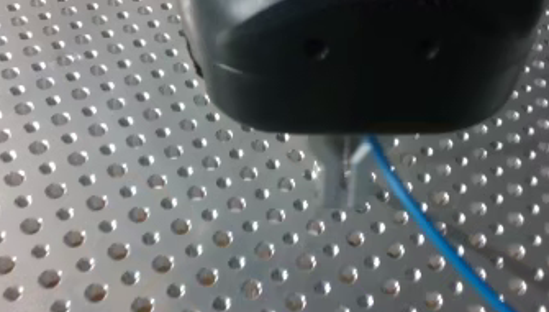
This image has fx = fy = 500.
The depth at the point at (x=66, y=140) is 0.261 metres.
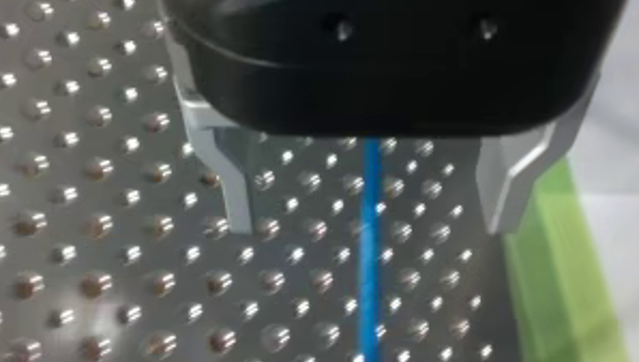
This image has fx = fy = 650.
The depth at the point at (x=429, y=191) is 0.286 metres.
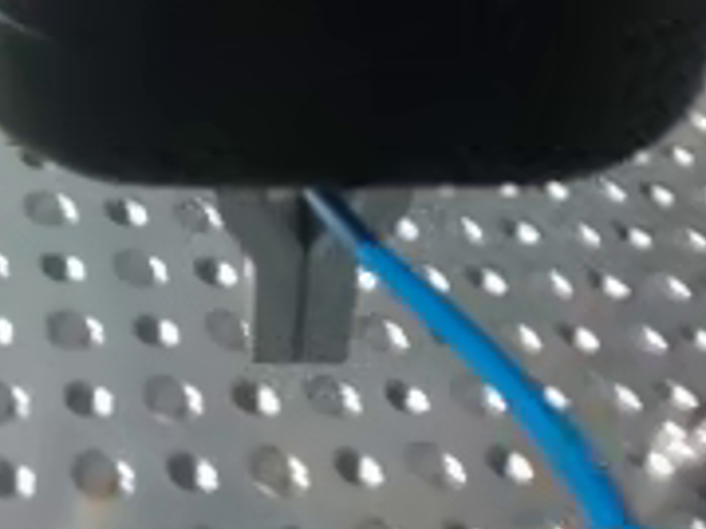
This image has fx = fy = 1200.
The depth at the point at (x=704, y=250) is 0.275 metres.
